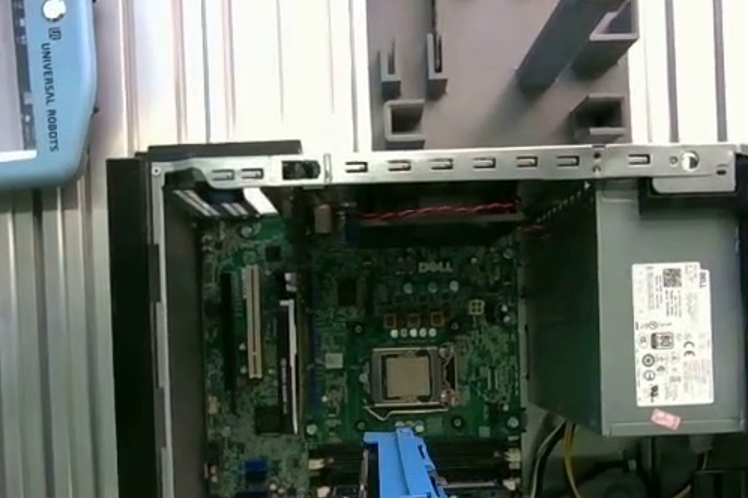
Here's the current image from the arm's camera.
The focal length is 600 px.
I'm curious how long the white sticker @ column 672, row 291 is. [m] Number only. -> 0.078
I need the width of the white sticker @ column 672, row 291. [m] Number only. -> 0.042
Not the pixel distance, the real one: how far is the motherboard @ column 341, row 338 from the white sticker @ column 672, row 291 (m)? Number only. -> 0.233
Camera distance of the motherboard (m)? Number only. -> 0.459
